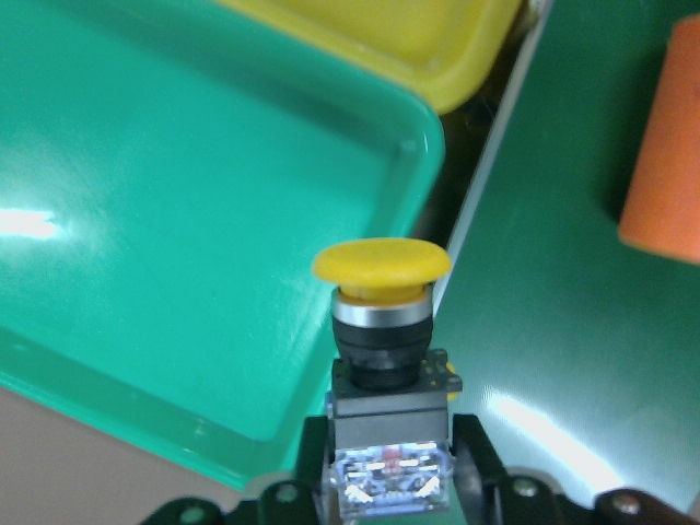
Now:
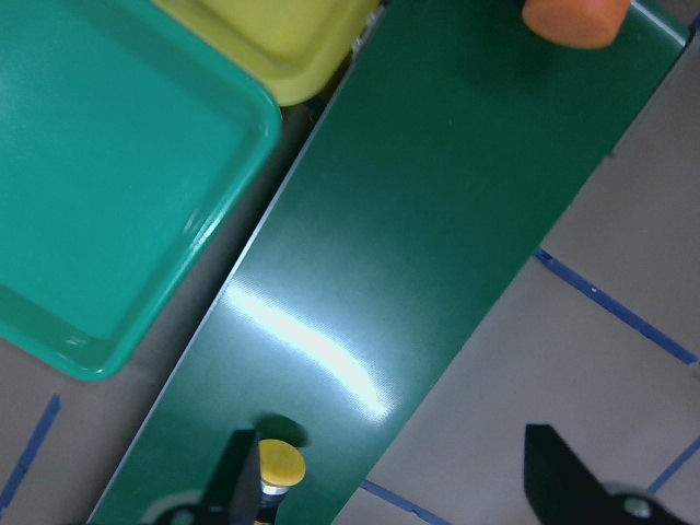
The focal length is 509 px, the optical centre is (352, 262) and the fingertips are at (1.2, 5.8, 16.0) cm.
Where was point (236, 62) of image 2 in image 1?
[377, 71]
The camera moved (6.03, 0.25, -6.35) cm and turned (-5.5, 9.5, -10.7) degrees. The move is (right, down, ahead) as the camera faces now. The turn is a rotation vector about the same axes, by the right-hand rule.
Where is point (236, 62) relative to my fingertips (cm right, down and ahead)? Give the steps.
Match in image 1: (377, 71)
Lens distortion: small
Corrected for the turn = (377, 71) rotated by (5.5, -9.5, 10.7) degrees = (333, 14)
Disparity in x = 333 − 236 = 97 px
Pixels from centre = 333 − 352 = -19 px
Depth = (focal length × move right − pixels from centre × move ahead) ÷ disparity = (509 × 6.03 − (-19) × (-6.35)) ÷ 97 = (3069.27 − 120.65) ÷ 97 = 2948.62 ÷ 97 = 30.4 cm
Right of the camera = (x − centre x) × depth ÷ focal length = (236 − 352) × 30.4 ÷ 509 = -6.9 cm
Down from the camera = (y − centre y) × depth ÷ focal length = (62 − 262) × 30.4 ÷ 509 = -11.9 cm
Offset = (right, down, depth) − fingertips = (-6.9, -11.9, 30.4) − (1.2, 5.8, 16.0) = (-8.1, -17.7, 14.4) cm
Is that point where the fingertips would close? no
